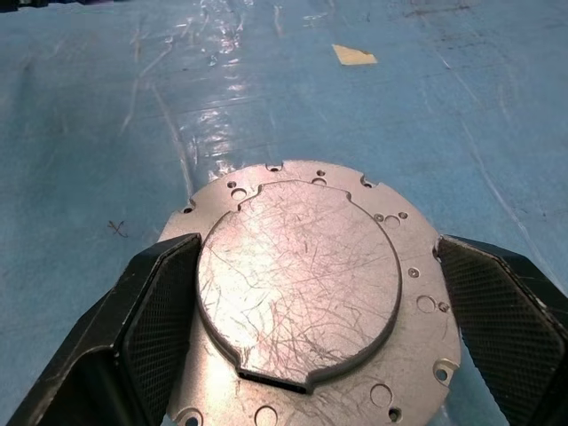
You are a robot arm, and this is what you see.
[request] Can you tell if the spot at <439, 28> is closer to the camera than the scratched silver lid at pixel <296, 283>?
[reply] No.
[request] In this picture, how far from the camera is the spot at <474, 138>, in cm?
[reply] 18.9
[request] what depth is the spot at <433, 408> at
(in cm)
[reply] 7.3
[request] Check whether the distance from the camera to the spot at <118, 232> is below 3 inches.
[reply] No.
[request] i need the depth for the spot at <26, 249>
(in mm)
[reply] 155
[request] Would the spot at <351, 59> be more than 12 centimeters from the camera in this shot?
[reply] Yes.
